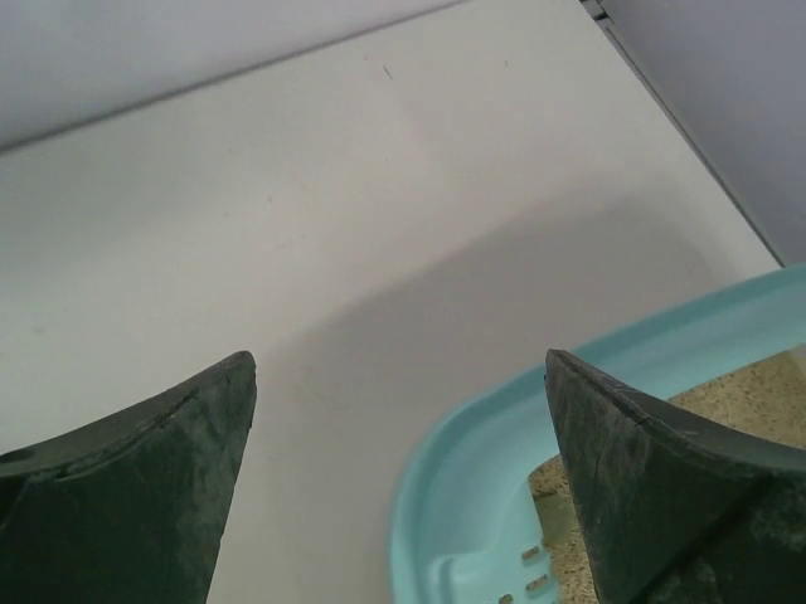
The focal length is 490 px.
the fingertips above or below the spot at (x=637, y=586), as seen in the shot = above
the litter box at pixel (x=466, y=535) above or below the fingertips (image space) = below
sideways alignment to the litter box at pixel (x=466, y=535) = 30mm right
